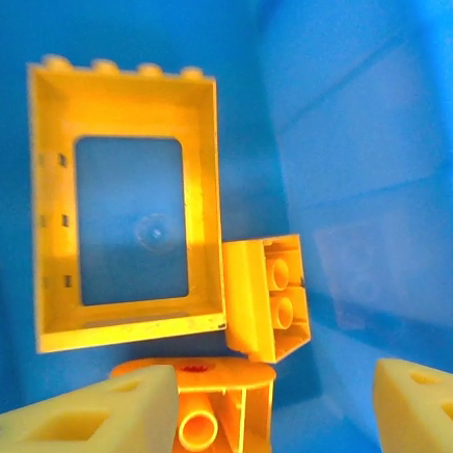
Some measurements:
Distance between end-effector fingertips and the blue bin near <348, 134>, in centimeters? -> ~8.3 cm
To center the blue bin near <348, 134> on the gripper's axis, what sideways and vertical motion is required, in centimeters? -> right: 2.5 cm, then up: 4.2 cm
